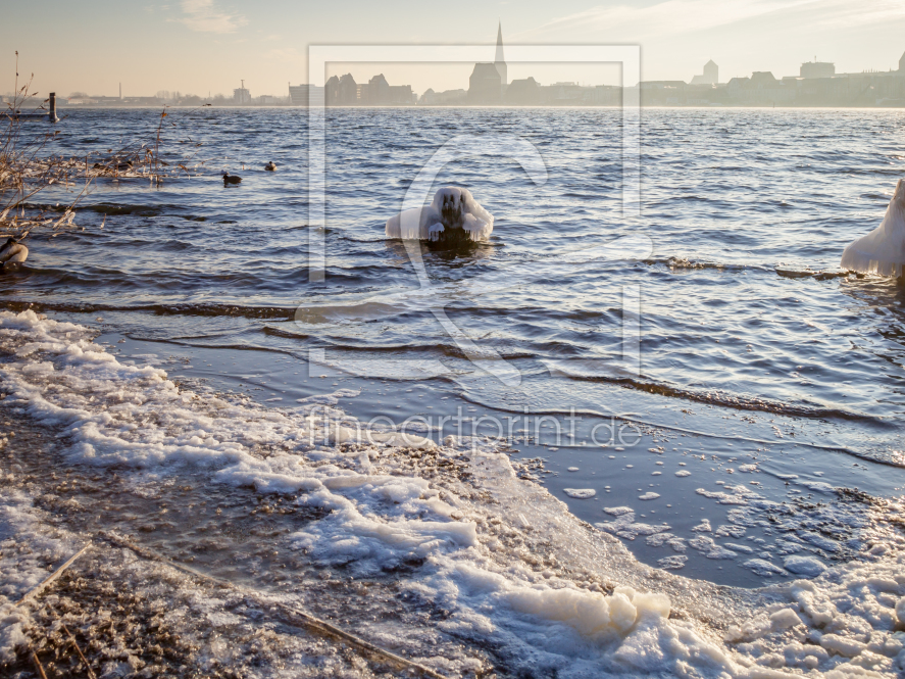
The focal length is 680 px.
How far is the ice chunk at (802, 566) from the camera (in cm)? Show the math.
Opposite edges: (783, 564), (825, 568)
Real span ~ 18.5 cm
Span in the image = sqrt((825 - 783)**2 + (568 - 564)**2) = 42 px
Distance from the camera = focal length * real span / span in the image = 680 * 18.5 / 42 = 299.5 cm
